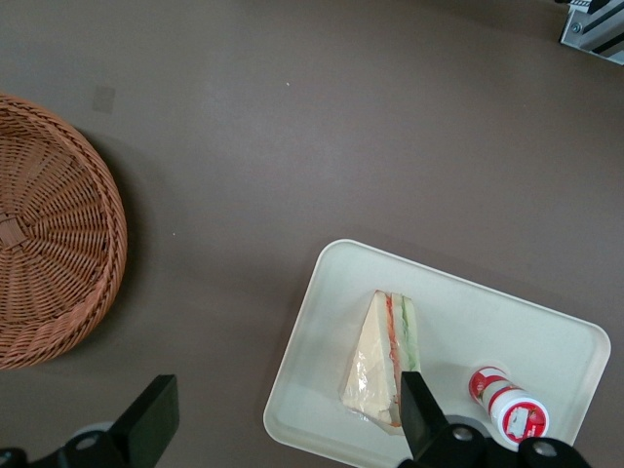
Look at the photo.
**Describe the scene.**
A pale tray on a grey-brown surface holds a wedge-shaped sandwich and a small red-and-white container. A round woven basket sits at the left, partly out of view. Dark gripper fingers reach in from the bottom edge.

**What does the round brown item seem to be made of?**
Woven wicker

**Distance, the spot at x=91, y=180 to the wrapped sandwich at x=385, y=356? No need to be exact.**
roughly 39 cm

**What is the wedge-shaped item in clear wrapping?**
A sandwich

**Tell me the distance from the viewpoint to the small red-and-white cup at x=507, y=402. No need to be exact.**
roughly 39 cm

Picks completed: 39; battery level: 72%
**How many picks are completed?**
39 picks have been completed.

